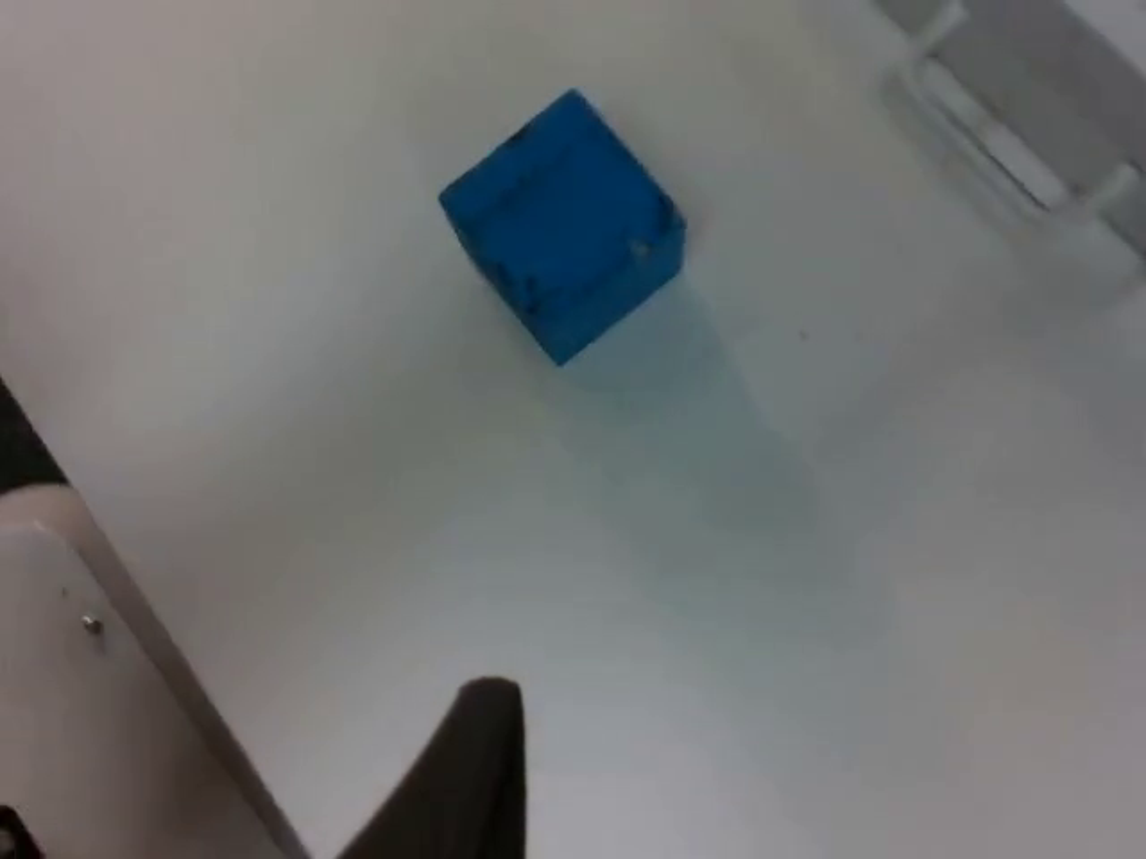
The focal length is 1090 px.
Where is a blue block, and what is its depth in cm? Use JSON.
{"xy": [566, 224], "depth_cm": 29.0}
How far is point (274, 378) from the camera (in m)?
0.34
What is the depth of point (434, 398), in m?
0.34
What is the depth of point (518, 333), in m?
0.34
